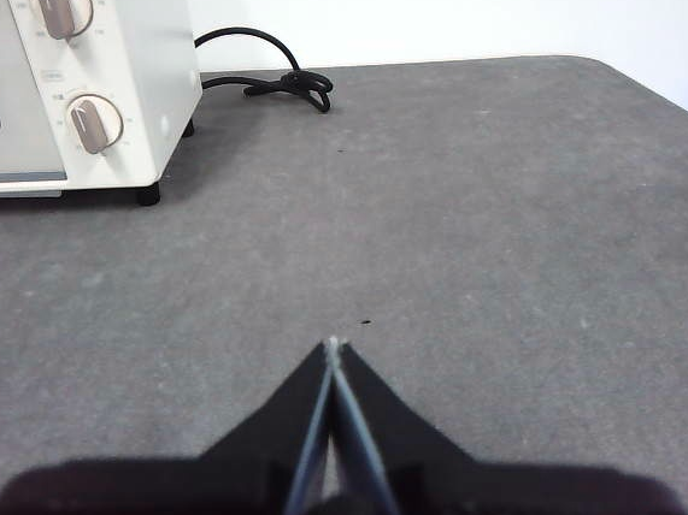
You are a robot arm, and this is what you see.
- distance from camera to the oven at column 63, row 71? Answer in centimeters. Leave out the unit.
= 34.6
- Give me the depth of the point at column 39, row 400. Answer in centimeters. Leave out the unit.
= 27.0
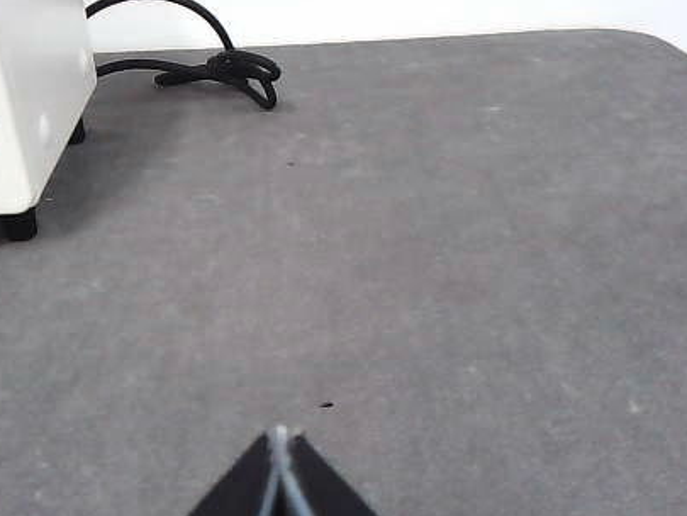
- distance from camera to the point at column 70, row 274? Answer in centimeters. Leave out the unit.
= 39.3
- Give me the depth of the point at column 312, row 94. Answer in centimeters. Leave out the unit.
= 63.9
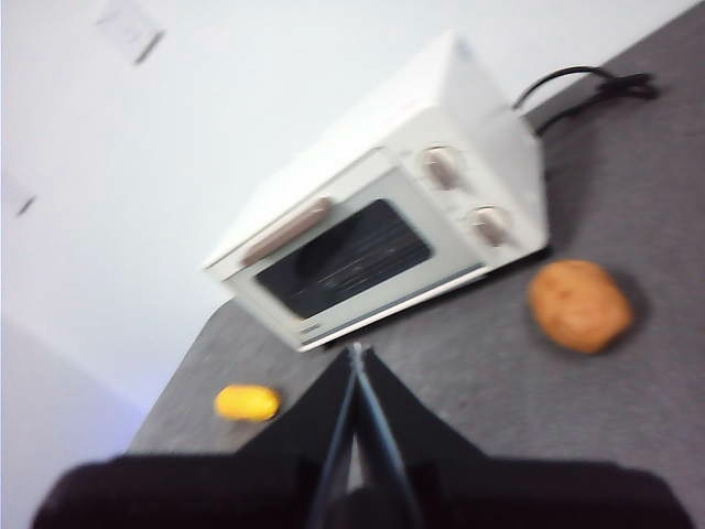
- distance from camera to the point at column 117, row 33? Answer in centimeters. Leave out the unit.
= 84.5
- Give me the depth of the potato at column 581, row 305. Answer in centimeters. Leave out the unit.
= 36.5
